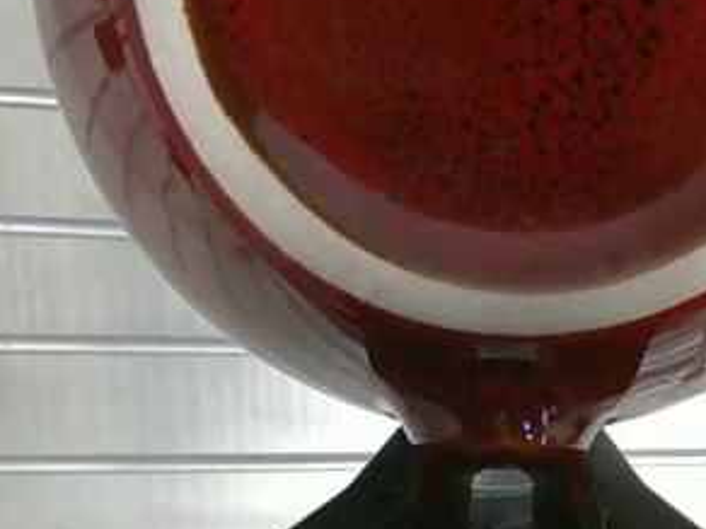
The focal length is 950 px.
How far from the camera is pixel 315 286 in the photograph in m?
0.100

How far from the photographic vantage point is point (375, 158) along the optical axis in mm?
100

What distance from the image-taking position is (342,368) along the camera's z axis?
0.108 metres

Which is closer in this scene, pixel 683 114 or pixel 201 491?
pixel 683 114

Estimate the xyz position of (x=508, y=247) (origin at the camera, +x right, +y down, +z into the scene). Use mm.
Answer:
(16, -2, 97)

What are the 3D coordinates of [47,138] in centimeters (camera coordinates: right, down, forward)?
(-6.8, -2.8, 22.7)

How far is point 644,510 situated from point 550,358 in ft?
0.061

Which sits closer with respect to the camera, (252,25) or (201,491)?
(252,25)

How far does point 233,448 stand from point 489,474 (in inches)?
5.66

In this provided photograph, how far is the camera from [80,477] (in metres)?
0.239

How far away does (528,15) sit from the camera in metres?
0.099

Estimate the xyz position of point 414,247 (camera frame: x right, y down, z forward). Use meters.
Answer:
(0.007, -0.002, 0.098)

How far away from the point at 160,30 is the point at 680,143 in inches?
2.14

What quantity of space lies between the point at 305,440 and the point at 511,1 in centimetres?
16.3

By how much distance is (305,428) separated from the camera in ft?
0.795

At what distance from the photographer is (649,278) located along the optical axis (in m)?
0.096

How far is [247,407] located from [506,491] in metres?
0.141

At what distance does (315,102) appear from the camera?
0.329 feet

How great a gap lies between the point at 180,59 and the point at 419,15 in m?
0.025

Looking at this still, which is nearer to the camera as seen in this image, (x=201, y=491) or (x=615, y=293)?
(x=615, y=293)

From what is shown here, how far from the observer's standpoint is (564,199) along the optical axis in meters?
0.098
